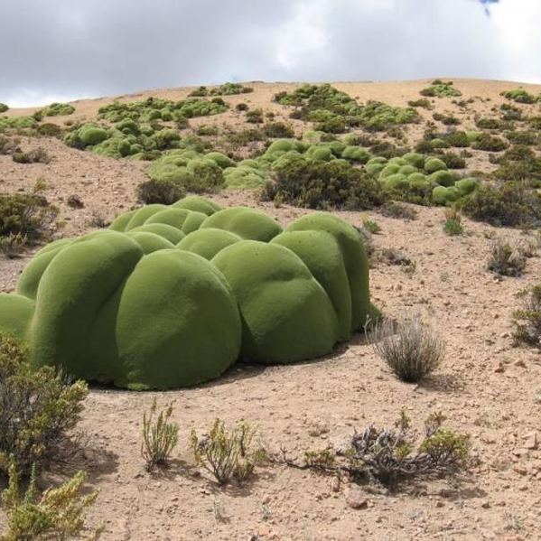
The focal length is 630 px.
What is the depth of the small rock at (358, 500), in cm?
378.5
